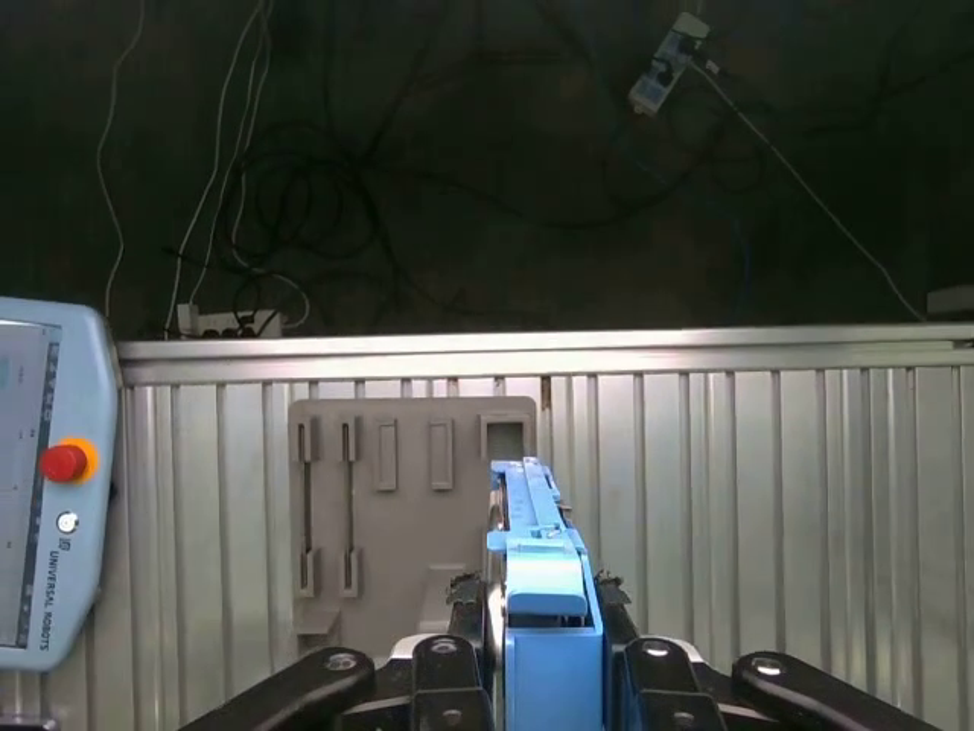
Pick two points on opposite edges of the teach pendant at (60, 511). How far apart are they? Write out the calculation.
Real size: about 28.6 cm
Endpoints: (60, 303), (60, 661)
Size in the image = 661 - 303 = 358 px
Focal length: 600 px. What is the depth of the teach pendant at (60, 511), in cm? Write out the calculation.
Distance = focal length * real size / size in the image = 600 * 28.6 / 358 = 47.9 cm
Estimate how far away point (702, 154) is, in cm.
133.3
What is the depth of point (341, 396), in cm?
51.3
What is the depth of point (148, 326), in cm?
135.0
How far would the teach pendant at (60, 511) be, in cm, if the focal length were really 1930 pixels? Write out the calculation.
Distance = focal length * real size / size in the image = 1930 * 28.6 / 358 = 154.2 cm
